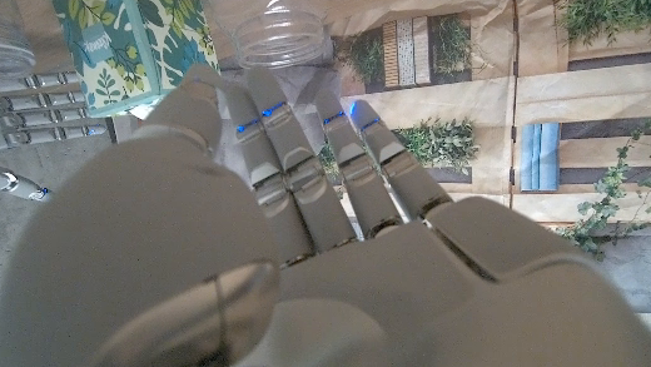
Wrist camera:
Operator: Work out which of pixel 34,36 and the tissue box near 129,28 is closer to the camera. Return JSON.
Robot: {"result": "tissue box near 129,28"}
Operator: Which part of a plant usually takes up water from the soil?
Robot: The roots
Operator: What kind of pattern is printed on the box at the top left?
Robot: It has a leafy plant pattern.
Operator: Straight-line distance, the tissue box near 129,28 to pixel 34,36 in inches? A rough figure will do. Return JSON.
Robot: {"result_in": 10}
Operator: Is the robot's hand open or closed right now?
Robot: It is open, with its fingers stretched out.
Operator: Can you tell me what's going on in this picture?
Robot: A grey robot hand with blue marks on its fingers reaches out near a patterned box, clear round containers, and a brown slatted surface decorated with greenery.
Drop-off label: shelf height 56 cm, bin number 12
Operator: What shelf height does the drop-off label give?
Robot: 56 cm
